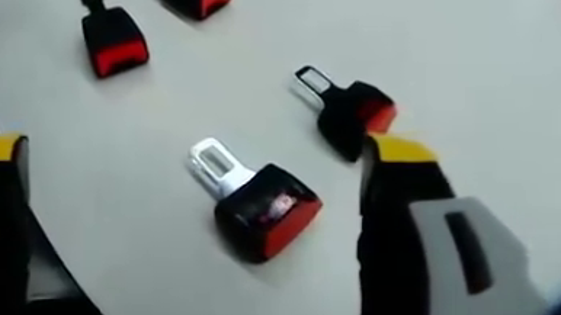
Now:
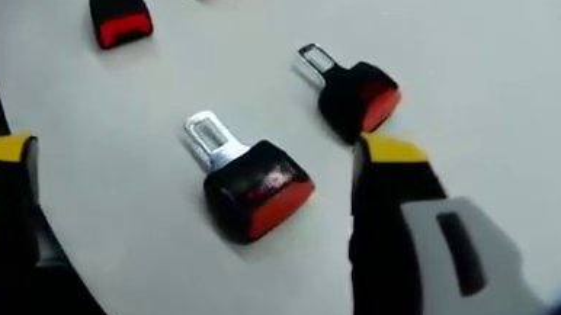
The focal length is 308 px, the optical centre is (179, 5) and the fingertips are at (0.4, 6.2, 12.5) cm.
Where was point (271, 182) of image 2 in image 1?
[280, 204]
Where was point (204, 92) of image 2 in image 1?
[203, 118]
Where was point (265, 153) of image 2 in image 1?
[272, 176]
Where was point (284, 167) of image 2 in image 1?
[292, 189]
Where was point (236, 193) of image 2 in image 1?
[249, 217]
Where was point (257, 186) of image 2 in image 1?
[268, 209]
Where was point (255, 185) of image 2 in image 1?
[265, 208]
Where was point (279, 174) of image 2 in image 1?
[288, 196]
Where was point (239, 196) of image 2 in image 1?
[251, 220]
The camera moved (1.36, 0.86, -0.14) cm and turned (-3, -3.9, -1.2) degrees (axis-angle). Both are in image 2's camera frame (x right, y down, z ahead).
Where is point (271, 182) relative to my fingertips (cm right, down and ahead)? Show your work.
Match in image 1: (280, 204)
Lens distortion: too large to triangulate
Depth by eye ≈ 13.5 cm
Right of the camera ≈ 4.7 cm
Down from the camera ≈ 9.1 cm
Offset = (right, down, depth) − fingertips = (4.7, 9.1, 13.5) − (0.4, 6.2, 12.5) = (4.3, 2.9, 1.0) cm
Between the fingers? no
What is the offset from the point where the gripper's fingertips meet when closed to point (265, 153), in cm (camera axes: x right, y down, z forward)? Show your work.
Match in image 1: (272, 176)
Lens distortion: too large to triangulate
Depth by eye ≈ 15.1 cm
Right of the camera ≈ 4.7 cm
Down from the camera ≈ 8.1 cm
Offset = (right, down, depth) − fingertips = (4.7, 8.1, 15.1) − (0.4, 6.2, 12.5) = (4.3, 1.9, 2.6) cm
Between the fingers? no
